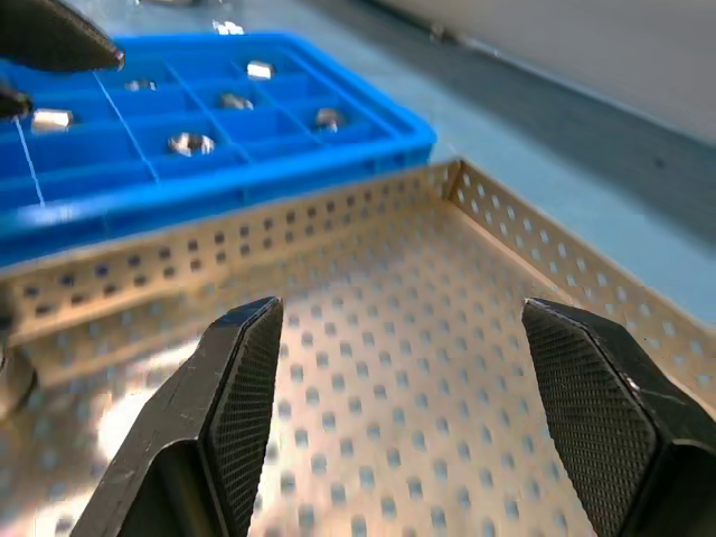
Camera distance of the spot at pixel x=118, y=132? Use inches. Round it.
approx. 12 inches
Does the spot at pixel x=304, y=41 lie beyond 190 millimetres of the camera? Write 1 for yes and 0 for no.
1
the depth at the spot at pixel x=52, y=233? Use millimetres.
approx. 192 millimetres
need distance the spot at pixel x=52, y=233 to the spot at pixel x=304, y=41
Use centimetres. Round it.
approx. 33 centimetres
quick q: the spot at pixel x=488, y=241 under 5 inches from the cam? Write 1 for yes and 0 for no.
0
